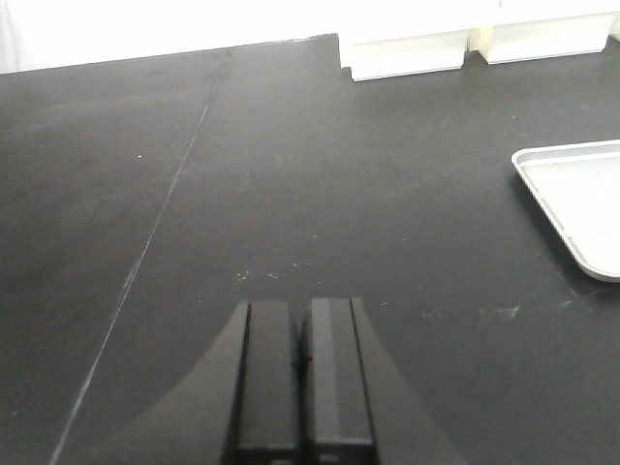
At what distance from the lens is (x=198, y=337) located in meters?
0.292

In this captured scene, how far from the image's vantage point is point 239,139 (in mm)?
498

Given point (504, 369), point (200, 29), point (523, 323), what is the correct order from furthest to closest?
1. point (200, 29)
2. point (523, 323)
3. point (504, 369)

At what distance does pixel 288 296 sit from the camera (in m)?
0.309

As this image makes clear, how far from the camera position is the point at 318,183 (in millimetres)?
411

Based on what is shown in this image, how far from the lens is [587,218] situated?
32.6 cm

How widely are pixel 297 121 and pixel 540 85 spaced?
254mm

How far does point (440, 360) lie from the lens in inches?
10.14

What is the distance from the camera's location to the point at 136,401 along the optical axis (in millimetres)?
262

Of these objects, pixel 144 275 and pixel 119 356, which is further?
pixel 144 275

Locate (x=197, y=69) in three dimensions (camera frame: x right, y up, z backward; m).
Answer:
(-0.150, 0.208, -0.690)

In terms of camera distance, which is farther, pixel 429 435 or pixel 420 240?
pixel 420 240

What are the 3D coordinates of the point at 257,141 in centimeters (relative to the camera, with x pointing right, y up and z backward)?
(-4.4, 7.3, -48.7)

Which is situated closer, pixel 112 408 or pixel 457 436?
pixel 457 436

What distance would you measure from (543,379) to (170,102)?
0.515 metres

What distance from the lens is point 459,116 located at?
0.471 meters

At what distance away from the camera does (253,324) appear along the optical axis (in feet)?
0.341

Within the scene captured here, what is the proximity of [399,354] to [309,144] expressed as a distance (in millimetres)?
254

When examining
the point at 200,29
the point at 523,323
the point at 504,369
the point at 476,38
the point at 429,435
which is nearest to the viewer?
the point at 429,435

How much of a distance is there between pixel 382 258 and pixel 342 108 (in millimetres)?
243

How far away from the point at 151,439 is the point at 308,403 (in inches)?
1.02

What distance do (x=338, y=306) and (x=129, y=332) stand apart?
0.769 ft

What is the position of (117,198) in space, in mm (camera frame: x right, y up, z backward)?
(-167, 14, -436)
